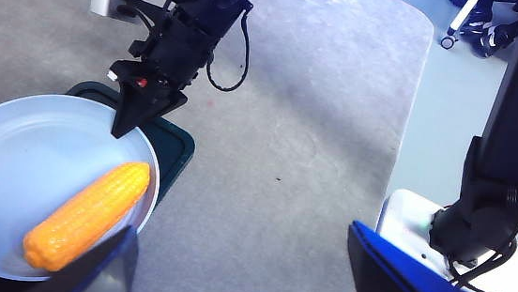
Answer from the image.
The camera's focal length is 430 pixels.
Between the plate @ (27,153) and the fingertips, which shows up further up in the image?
The plate @ (27,153).
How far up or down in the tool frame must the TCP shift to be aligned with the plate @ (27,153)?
10.6 cm down.
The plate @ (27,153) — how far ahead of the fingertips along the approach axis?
Around 30.7 cm.
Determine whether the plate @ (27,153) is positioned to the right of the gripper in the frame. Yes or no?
No.
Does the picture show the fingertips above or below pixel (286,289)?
Above.
